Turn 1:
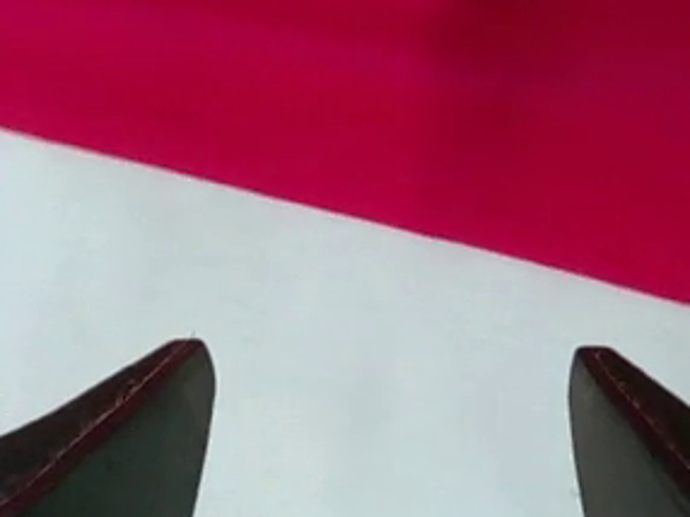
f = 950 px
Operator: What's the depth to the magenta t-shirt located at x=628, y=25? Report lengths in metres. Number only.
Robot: 0.234
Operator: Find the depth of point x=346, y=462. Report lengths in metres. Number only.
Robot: 0.341
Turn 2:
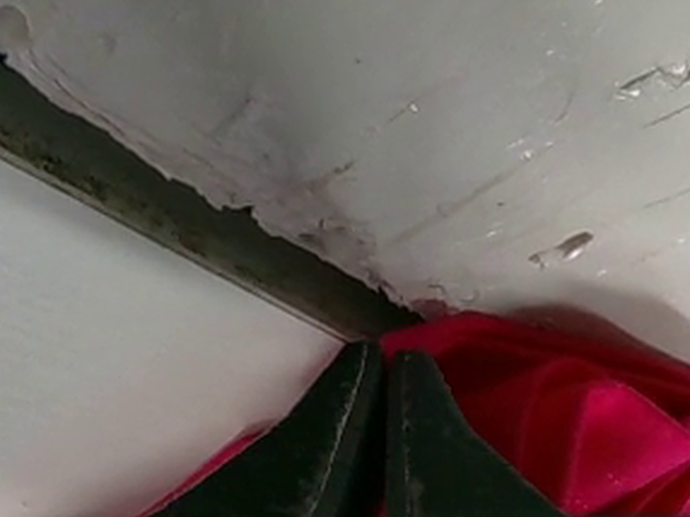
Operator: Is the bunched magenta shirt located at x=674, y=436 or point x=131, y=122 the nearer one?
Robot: point x=131, y=122
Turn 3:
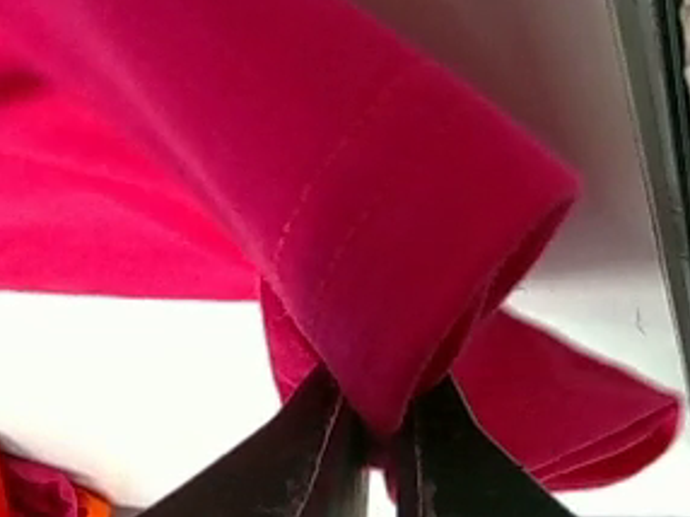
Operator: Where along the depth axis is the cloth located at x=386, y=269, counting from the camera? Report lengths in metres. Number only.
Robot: 0.148
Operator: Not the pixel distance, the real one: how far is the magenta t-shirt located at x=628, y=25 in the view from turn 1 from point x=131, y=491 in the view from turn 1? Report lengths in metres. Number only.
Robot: 0.177
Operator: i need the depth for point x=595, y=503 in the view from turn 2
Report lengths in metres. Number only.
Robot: 0.167
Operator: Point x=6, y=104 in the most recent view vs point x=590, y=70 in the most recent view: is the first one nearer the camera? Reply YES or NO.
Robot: NO
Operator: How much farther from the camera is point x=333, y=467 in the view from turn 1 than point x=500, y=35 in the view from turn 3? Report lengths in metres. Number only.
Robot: 0.172
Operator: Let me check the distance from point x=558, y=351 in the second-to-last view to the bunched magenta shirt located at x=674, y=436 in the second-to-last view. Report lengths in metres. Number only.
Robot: 0.029
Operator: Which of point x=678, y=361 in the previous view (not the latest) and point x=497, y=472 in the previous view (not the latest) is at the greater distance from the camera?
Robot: point x=678, y=361 in the previous view (not the latest)
